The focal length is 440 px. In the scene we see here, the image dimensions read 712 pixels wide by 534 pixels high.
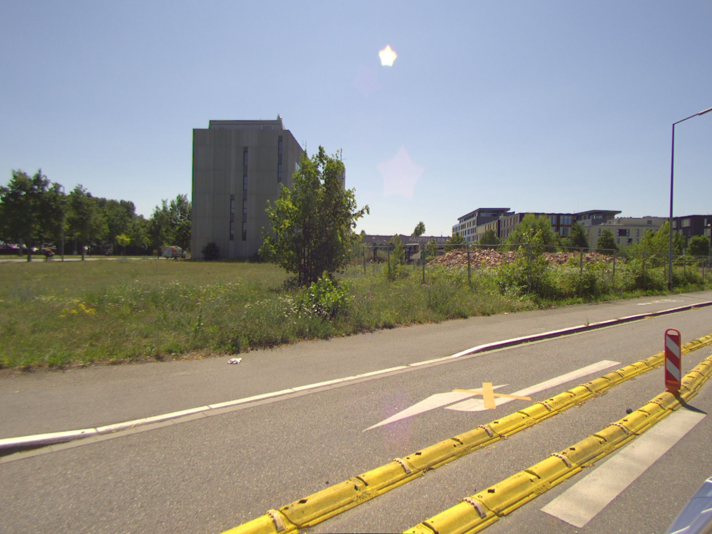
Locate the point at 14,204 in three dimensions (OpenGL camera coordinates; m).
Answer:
(-39.33, 6.95, -51.68)

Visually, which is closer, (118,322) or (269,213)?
(118,322)

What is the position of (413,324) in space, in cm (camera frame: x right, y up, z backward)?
(125, -121, -967)

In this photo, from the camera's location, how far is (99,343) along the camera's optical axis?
646 centimetres

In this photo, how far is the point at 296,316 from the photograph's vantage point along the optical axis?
865cm

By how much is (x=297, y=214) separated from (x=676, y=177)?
62.2ft

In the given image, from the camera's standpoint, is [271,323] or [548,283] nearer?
[271,323]

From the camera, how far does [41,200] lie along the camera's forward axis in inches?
2020

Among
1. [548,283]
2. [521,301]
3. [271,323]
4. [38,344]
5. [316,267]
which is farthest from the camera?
[316,267]

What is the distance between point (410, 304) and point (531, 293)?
5.17 m

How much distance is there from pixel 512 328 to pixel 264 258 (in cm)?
970

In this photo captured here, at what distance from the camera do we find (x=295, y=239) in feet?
54.1

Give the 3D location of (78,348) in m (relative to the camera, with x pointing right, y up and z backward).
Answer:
(-4.07, -1.15, -6.58)

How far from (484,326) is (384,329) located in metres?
2.29

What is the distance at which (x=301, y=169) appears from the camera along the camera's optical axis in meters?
16.7

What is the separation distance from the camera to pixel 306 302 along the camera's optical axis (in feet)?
31.3

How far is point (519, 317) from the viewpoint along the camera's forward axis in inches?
440

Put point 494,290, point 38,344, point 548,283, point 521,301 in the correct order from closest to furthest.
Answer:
point 38,344 < point 521,301 < point 494,290 < point 548,283

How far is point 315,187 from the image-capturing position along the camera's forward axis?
1671 cm

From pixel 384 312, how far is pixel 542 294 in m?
7.48

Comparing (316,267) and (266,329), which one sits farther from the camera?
(316,267)

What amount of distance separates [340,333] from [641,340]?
5.95 m

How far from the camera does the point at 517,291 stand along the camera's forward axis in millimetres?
13641
